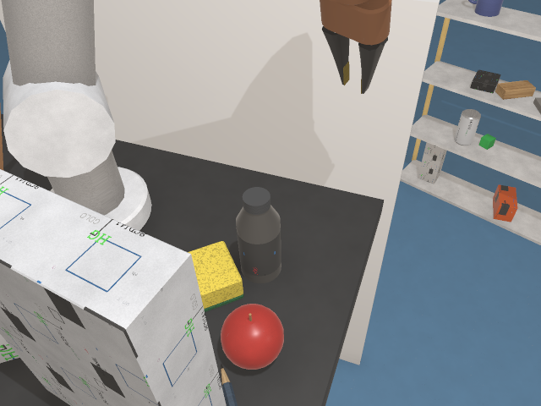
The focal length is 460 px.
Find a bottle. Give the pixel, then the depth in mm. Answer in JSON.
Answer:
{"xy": [259, 237], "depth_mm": 500}

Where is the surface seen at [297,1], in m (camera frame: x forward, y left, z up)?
(0.708, -0.041, 0.310)

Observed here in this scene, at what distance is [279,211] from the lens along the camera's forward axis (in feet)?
2.12

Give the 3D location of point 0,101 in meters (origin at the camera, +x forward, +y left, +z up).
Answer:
(2.522, 1.482, 0.554)

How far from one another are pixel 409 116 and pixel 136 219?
1.543 feet

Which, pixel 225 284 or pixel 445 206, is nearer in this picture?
pixel 225 284

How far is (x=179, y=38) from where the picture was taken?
83.0 cm

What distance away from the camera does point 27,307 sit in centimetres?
28.0

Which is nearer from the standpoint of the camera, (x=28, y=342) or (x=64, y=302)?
(x=64, y=302)

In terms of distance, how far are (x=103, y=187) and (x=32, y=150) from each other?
0.351 feet

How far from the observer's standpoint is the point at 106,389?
1.045ft

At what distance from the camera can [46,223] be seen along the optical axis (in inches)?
10.46

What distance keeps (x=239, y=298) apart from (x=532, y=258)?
146.7 centimetres

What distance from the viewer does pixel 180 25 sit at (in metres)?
0.81

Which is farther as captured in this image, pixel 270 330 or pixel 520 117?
pixel 520 117

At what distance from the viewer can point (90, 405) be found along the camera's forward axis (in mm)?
394

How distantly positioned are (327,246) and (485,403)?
992 millimetres

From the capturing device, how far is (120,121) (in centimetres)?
103.5
